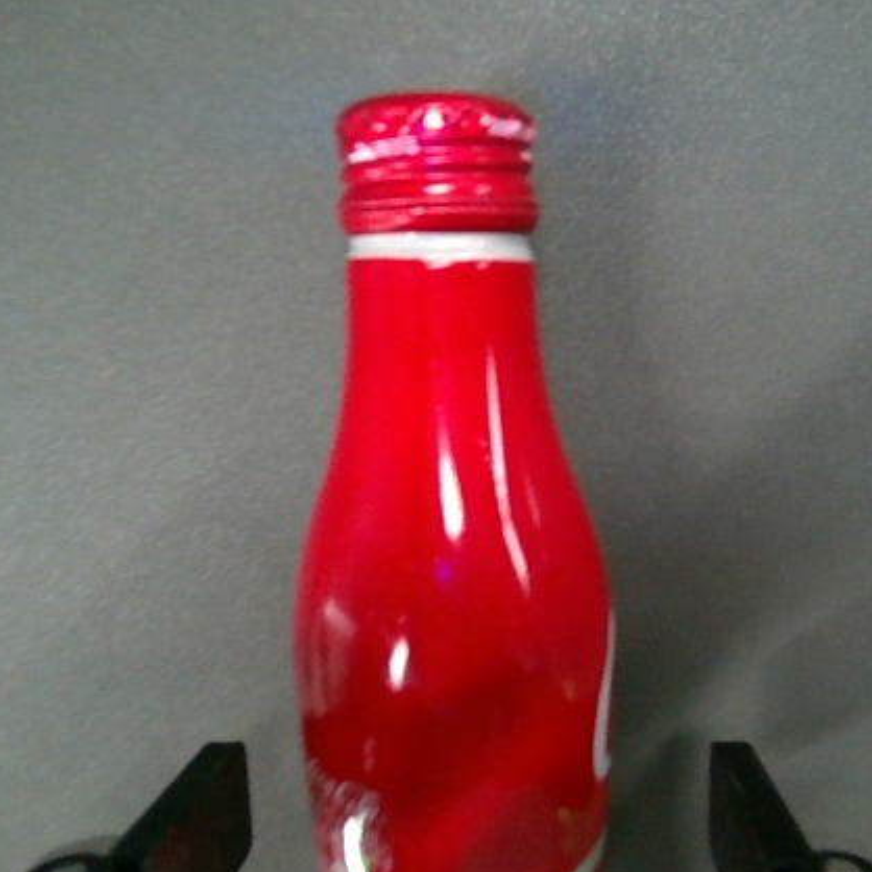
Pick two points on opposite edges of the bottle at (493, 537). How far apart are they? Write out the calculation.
Physical size ≈ 4.4 cm
Edges: (309, 537), (593, 537)
Size in pixels = 593 - 309 = 284 px
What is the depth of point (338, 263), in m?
0.139
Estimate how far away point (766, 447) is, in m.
0.144
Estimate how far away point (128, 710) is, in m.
0.162
